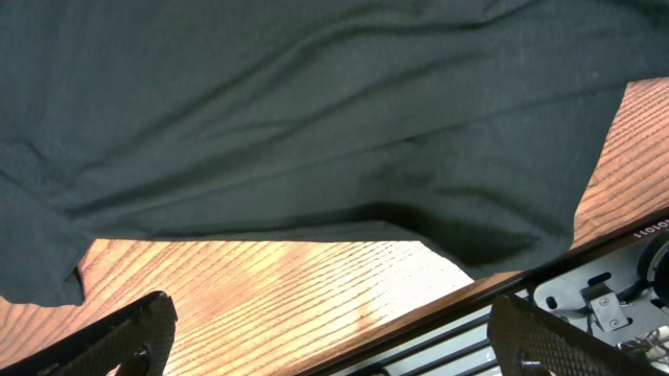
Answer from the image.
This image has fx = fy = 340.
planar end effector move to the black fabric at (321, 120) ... Left by 0.01 metres, up by 0.01 metres
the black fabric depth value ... 0.25 metres
